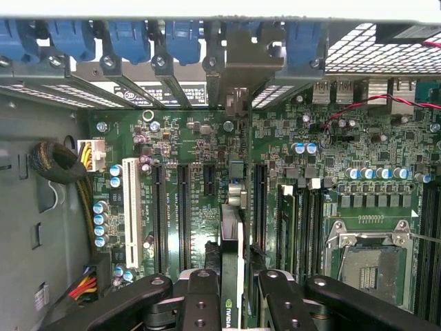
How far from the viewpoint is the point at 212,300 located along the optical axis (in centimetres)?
8.4

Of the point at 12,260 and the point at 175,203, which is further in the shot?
the point at 175,203

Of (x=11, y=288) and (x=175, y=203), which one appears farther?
(x=175, y=203)

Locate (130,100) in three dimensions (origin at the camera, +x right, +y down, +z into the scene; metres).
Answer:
(-0.058, -0.044, 0.175)

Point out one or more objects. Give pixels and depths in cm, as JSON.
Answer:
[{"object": "green motherboard", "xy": [206, 145], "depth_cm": 21.8}, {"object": "thin flat gpu card", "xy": [231, 242], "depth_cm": 13.7}]

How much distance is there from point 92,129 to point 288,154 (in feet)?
0.518

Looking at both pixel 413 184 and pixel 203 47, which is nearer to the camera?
pixel 203 47

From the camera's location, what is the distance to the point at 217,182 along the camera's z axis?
0.221 meters

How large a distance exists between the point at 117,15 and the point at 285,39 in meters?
0.059

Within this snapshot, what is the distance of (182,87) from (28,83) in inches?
2.66

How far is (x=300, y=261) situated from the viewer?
0.748 feet

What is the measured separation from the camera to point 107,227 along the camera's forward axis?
8.63 inches

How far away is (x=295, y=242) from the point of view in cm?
22.6

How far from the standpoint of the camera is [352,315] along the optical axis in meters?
0.087

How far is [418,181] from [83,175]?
0.260m

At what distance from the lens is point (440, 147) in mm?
224

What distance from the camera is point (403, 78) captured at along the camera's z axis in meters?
0.185

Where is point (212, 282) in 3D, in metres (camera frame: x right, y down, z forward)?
(-0.003, 0.041, 0.098)
